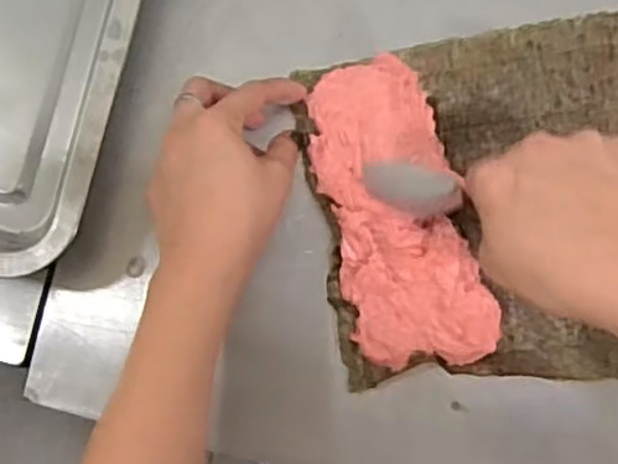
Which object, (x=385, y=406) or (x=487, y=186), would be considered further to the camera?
(x=385, y=406)

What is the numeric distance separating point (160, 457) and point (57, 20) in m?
0.28

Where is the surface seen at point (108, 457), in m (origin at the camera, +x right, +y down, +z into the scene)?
(-0.088, 0.100, 0.330)

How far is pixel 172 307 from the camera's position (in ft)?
1.20

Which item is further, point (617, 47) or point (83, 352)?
point (617, 47)

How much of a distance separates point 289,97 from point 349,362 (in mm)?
156

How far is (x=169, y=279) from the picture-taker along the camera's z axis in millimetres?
379

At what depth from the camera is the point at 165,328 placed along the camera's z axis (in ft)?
1.18

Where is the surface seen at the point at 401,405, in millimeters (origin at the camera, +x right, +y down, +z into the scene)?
(51, 98, 451)

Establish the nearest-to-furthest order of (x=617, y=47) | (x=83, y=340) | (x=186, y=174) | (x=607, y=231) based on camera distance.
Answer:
(x=607, y=231) < (x=186, y=174) < (x=83, y=340) < (x=617, y=47)

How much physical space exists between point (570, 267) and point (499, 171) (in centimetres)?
5.3

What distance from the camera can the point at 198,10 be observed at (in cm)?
48.5

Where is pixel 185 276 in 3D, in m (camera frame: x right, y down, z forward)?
(-0.060, 0.021, 0.372)

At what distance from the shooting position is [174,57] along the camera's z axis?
1.570 ft

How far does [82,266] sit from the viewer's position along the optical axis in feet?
1.50

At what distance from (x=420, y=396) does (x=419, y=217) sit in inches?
3.97

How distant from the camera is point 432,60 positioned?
1.559 feet

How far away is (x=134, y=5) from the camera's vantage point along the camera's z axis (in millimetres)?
430

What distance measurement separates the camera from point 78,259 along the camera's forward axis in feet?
1.51

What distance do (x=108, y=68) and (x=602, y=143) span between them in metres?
0.25

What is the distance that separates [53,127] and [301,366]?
209mm

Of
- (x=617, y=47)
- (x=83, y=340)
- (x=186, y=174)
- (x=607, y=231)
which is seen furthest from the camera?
(x=617, y=47)
